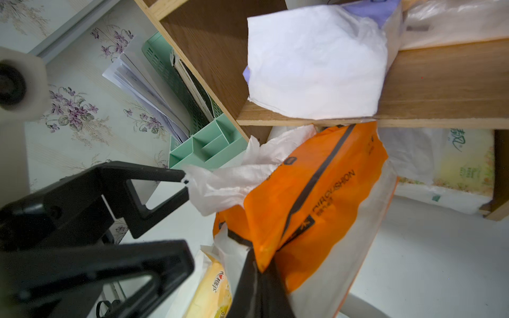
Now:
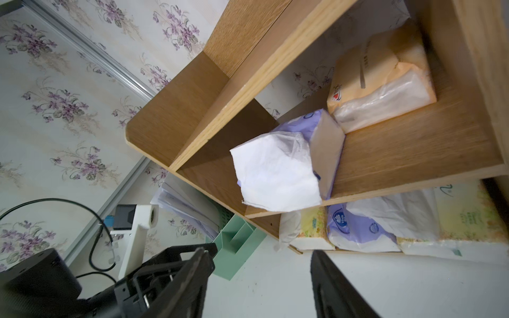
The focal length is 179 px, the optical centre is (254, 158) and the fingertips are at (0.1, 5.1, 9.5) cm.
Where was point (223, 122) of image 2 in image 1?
out of view
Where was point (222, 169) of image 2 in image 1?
[222, 51]
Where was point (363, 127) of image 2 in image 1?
[427, 47]
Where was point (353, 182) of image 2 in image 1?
[398, 106]
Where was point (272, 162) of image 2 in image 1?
[319, 47]
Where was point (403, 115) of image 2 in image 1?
[489, 42]
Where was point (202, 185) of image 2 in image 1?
[194, 61]
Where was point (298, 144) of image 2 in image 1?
[368, 28]
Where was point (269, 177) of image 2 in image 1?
[306, 68]
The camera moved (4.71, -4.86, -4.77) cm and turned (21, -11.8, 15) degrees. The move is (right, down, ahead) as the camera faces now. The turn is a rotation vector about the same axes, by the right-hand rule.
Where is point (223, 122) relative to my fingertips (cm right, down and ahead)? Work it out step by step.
Same point in image 1: out of view, so can't triangulate
Estimated depth ≈ 16.6 cm
Right of the camera ≈ -2.9 cm
Down from the camera ≈ -3.1 cm
From the fingertips = (right, down, depth) - fingertips = (-2.9, -3.1, 16.6) - (0.1, 5.1, 9.5) = (-3.0, -8.2, 7.1) cm
Between the fingers? no
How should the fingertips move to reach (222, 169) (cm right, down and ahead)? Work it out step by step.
Same point in image 1: (222, 51)
Lens distortion: small, but non-square pixels can throw off triangulation
Estimated depth ≈ 32.7 cm
Right of the camera ≈ -6.0 cm
Down from the camera ≈ 1.9 cm
From the fingertips = (right, down, depth) - fingertips = (-6.0, 1.9, 32.7) - (0.1, 5.1, 9.5) = (-6.1, -3.2, 23.2) cm
Between the fingers? no
